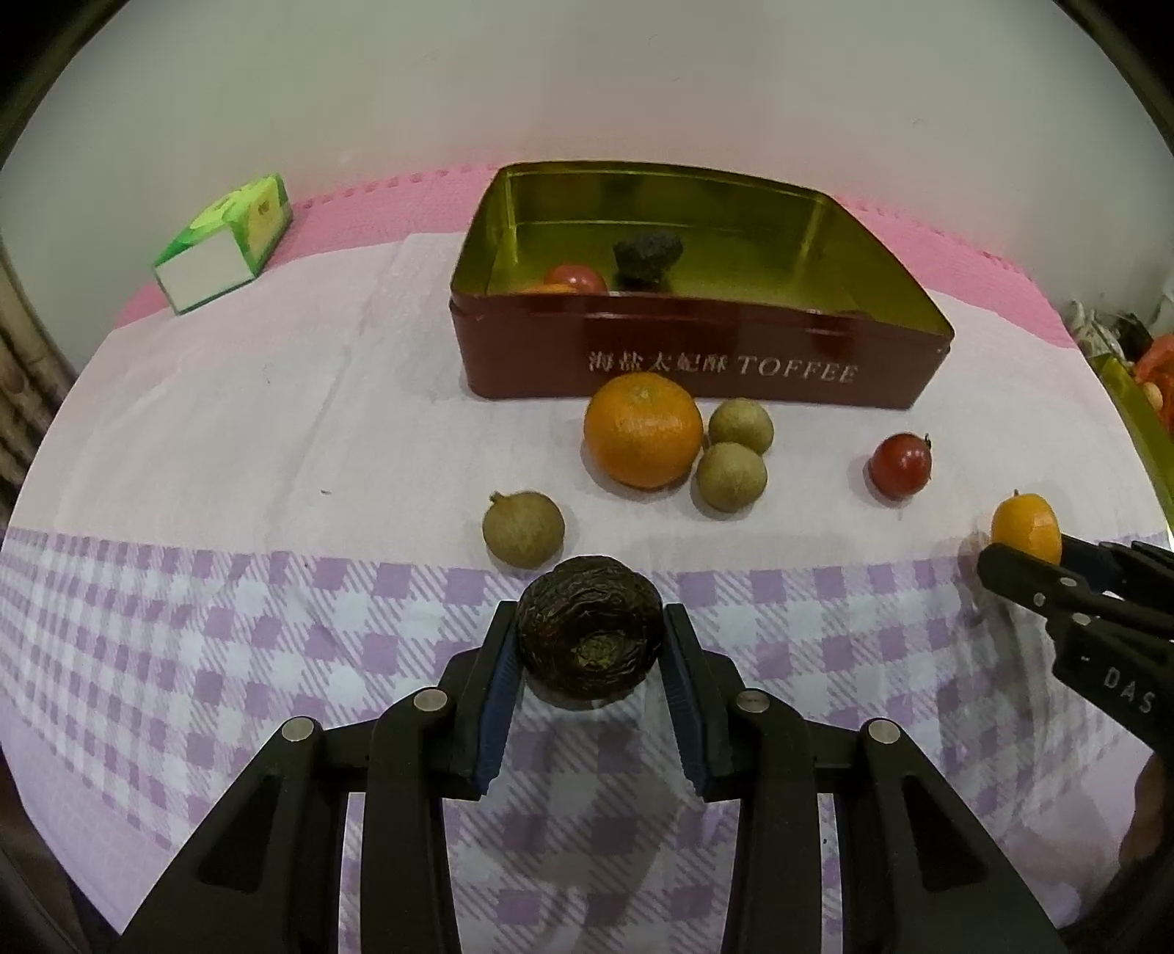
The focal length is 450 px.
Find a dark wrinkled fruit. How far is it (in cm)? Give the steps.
Pixel: (588, 624)
Edge pixels: (516, 631), (662, 631)
Size in the image = 662 - 516 = 146 px
True size ~ 3.6 cm
Distance = focal length * true size / size in the image = 450 * 3.6 / 146 = 11.1 cm
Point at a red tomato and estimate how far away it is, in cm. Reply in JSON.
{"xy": [577, 279], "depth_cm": 19.5}
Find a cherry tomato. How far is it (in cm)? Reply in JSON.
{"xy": [901, 465], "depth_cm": 15.3}
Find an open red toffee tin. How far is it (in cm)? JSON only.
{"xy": [698, 360], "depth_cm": 17.3}
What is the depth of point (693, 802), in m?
0.111
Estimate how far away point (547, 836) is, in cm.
10.5
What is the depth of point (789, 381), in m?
0.182
